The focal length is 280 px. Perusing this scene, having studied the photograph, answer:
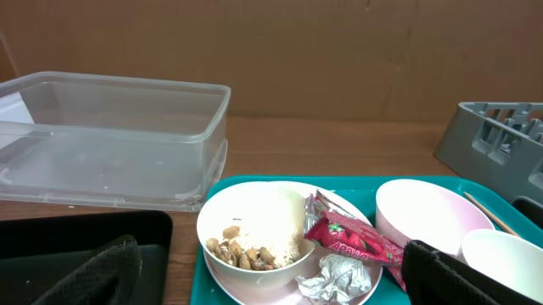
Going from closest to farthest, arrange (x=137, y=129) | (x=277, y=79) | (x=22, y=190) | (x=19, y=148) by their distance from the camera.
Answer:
(x=19, y=148), (x=22, y=190), (x=137, y=129), (x=277, y=79)

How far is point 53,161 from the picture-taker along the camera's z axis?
1.041ft

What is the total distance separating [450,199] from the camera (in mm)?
330

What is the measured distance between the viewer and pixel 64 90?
0.450 m

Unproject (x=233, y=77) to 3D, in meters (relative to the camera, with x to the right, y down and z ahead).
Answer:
(-0.080, -0.157, 0.574)

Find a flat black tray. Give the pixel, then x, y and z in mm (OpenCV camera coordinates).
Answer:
(51, 237), at (-214, 82, 264)

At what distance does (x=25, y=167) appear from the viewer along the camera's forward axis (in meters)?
0.332

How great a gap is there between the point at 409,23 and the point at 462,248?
0.487 m

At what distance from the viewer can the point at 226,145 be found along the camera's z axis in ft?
1.553

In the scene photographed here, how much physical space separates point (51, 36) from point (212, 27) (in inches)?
11.89

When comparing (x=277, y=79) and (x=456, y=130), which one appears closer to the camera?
(x=456, y=130)

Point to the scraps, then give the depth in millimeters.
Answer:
(246, 252), 256 millimeters

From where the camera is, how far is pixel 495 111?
19.97 inches

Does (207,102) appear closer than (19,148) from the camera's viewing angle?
No

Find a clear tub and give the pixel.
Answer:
(110,140)

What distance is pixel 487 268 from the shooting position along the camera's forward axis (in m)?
0.199

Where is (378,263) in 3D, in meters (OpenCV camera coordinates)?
(0.090, 0.093, 0.231)

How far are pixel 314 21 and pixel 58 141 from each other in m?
0.458

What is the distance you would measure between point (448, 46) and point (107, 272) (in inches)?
27.35

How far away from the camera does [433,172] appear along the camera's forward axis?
1.544 ft
